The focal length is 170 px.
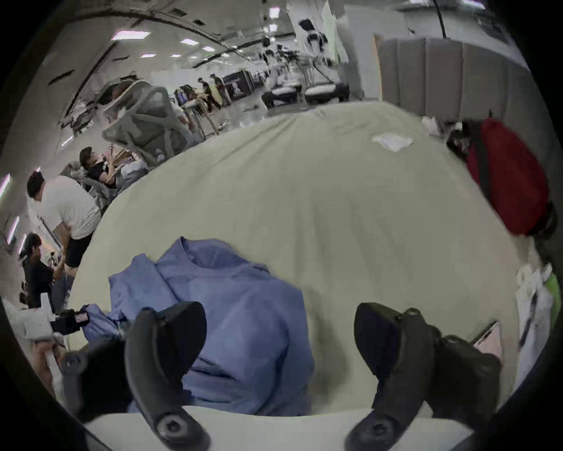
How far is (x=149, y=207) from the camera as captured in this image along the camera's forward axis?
47.0 cm

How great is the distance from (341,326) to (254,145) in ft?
1.722

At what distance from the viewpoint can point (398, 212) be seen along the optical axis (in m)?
0.212

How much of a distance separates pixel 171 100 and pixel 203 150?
542mm

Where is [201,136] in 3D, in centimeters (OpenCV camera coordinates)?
(-65.6, -73.1, 114.4)

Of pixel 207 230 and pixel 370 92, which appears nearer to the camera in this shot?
pixel 207 230

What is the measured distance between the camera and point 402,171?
259 millimetres

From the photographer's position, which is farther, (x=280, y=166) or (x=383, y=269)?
(x=280, y=166)

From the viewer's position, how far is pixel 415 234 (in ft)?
0.604

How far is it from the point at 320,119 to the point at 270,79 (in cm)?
318.6

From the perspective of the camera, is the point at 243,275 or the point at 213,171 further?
the point at 213,171

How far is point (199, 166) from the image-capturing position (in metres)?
0.520

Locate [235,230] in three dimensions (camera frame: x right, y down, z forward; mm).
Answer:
(-78, 7, 277)

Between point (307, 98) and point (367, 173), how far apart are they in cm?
262.0

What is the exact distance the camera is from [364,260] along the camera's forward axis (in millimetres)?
187

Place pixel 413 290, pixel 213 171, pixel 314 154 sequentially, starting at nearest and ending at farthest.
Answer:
1. pixel 413 290
2. pixel 314 154
3. pixel 213 171

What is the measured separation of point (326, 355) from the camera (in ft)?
0.440

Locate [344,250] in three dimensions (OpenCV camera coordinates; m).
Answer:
(0.082, 0.031, 0.204)

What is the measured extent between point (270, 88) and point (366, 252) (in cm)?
369.4

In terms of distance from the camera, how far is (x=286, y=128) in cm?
52.2

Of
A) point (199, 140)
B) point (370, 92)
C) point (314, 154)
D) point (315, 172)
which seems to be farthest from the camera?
point (370, 92)

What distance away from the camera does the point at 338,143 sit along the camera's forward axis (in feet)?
1.221

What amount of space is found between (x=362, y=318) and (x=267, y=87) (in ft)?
12.457
